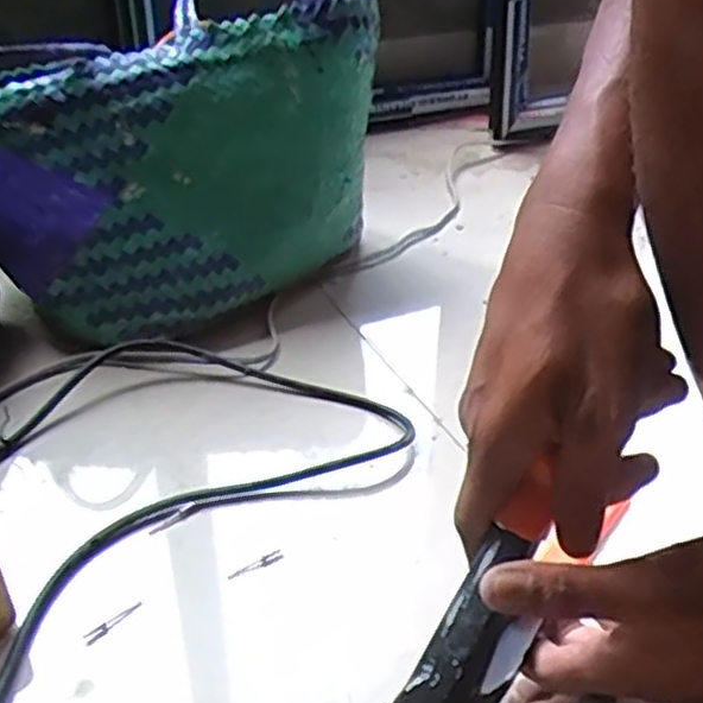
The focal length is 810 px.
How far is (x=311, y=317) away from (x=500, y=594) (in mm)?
511

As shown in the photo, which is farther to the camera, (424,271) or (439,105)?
(439,105)

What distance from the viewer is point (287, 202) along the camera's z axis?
29.22 inches

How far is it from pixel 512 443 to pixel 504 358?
32 mm

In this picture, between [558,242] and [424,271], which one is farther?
[424,271]

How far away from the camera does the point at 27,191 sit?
0.694 m

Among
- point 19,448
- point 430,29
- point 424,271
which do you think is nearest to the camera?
point 19,448

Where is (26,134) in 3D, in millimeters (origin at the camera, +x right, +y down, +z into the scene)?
(-273, -182, 681)

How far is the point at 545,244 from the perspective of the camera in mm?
302

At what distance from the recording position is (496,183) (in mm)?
1073

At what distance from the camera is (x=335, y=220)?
2.615 feet

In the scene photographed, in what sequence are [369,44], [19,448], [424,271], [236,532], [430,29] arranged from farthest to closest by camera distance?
[430,29] → [424,271] → [369,44] → [19,448] → [236,532]

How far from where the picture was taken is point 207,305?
0.725 m

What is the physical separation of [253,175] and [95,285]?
17.0cm

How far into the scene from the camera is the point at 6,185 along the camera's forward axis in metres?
0.696

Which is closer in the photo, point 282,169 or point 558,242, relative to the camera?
point 558,242

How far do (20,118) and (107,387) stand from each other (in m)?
0.236

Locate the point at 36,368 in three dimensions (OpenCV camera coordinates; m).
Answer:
(-0.269, 0.014, 0.697)

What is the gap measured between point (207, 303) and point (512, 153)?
2.067ft

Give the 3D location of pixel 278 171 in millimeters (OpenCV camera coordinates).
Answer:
(-66, -163, 731)

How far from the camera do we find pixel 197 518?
0.552m

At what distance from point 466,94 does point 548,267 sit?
107.1cm

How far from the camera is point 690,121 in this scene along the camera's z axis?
9.42 inches
